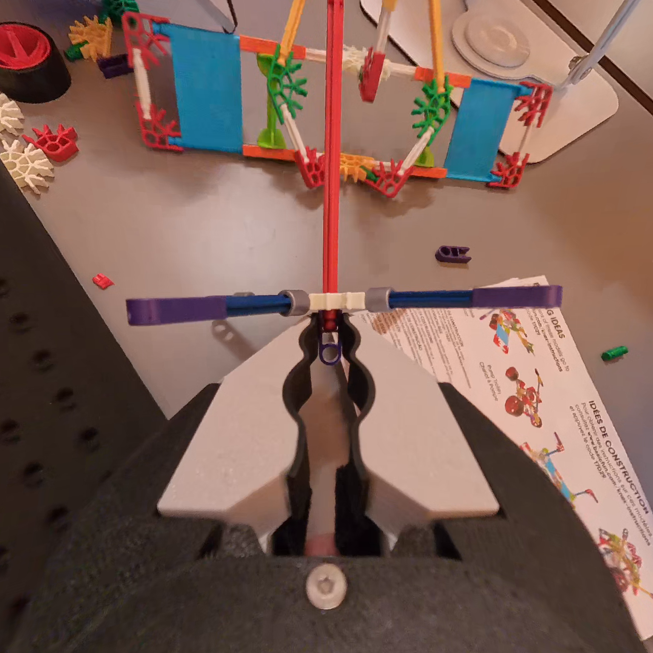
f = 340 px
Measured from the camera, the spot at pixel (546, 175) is 288 mm away.
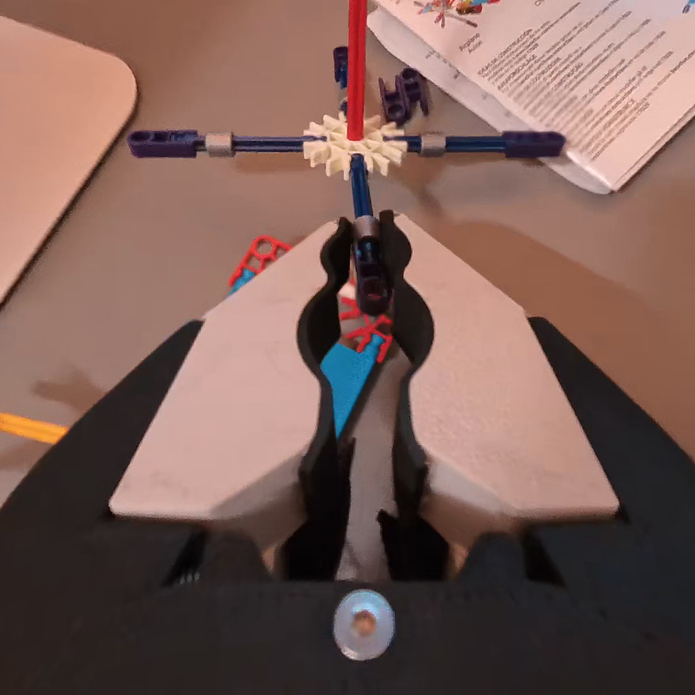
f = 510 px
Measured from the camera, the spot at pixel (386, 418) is 191 mm away.
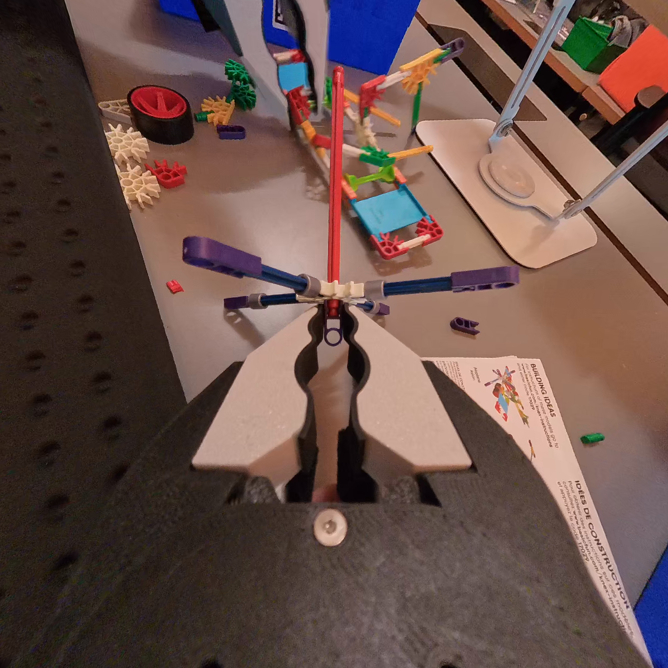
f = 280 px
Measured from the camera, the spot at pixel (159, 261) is 187 mm away.
